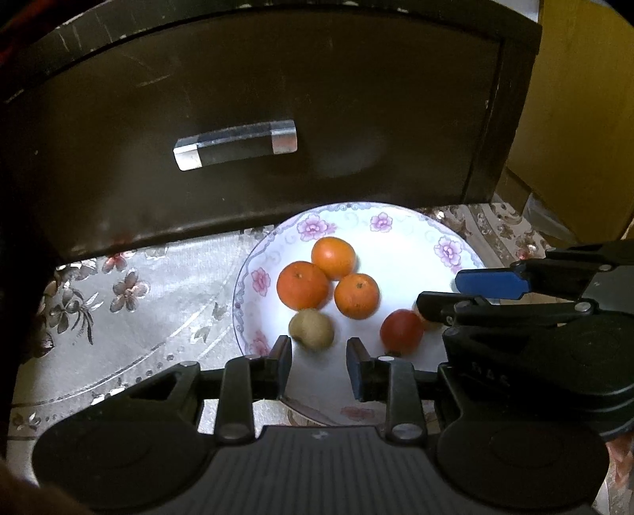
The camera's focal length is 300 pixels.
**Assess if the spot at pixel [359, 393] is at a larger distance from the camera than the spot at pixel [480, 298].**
No.

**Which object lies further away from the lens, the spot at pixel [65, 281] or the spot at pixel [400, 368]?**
Looks like the spot at pixel [65, 281].

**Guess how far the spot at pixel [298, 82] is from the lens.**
6.9 inches from the camera.

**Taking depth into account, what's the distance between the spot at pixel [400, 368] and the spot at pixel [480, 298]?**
Roughly 2.7 inches.

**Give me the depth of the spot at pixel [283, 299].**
The spot at pixel [283, 299] sits about 7.6 inches away.

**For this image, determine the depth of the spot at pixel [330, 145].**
8.6 inches.

